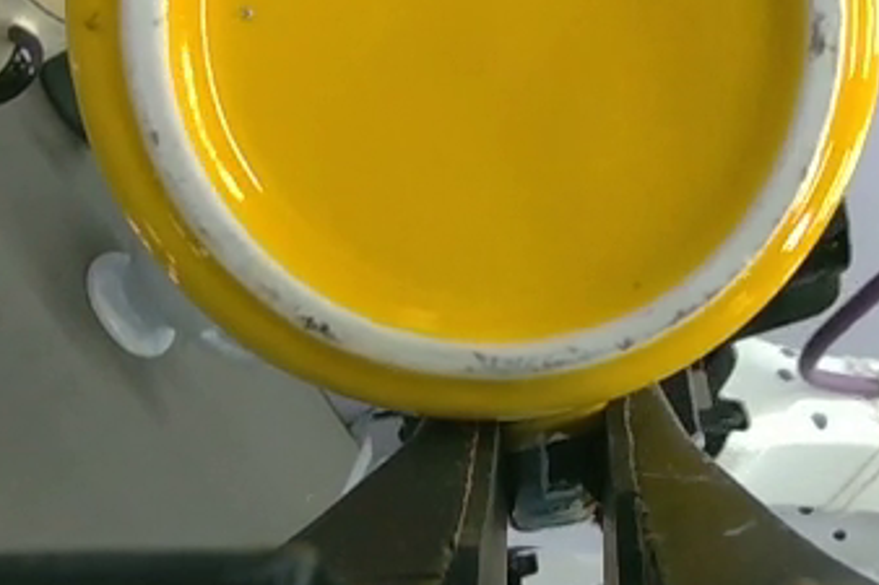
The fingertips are 0.31 m off the work surface.
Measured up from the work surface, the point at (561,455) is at 0.31 m.
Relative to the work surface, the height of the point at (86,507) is 0.00 m.
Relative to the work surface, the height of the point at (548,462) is 0.31 m.
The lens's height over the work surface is 0.35 m.
